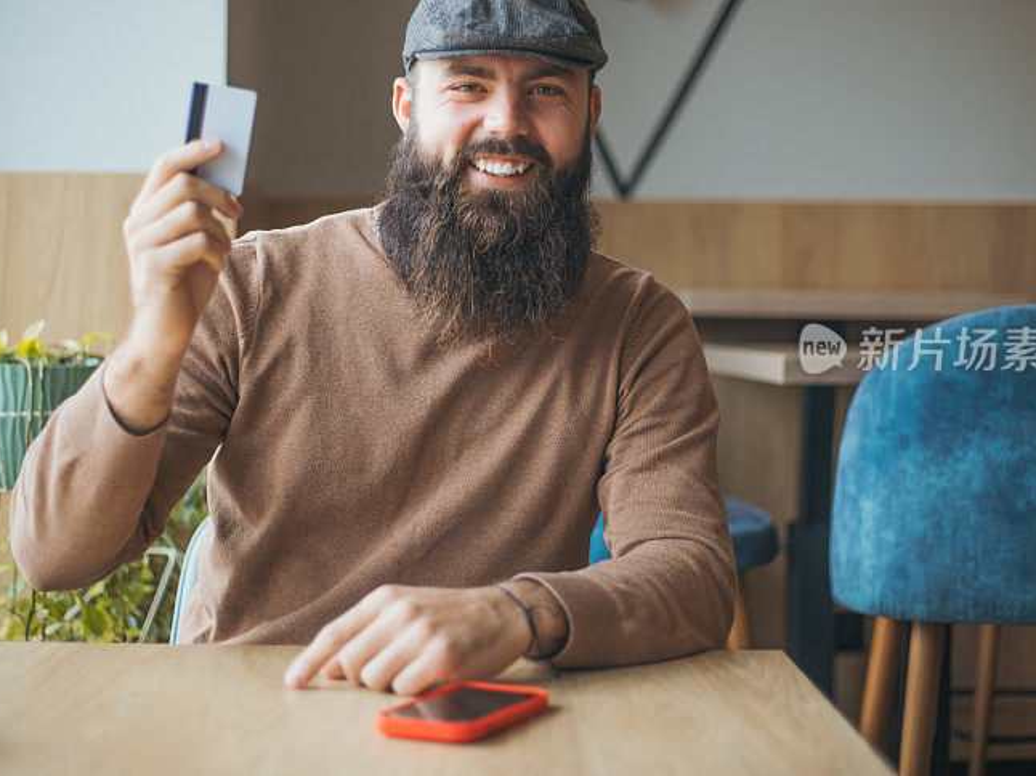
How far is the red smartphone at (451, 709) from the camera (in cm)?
74.5
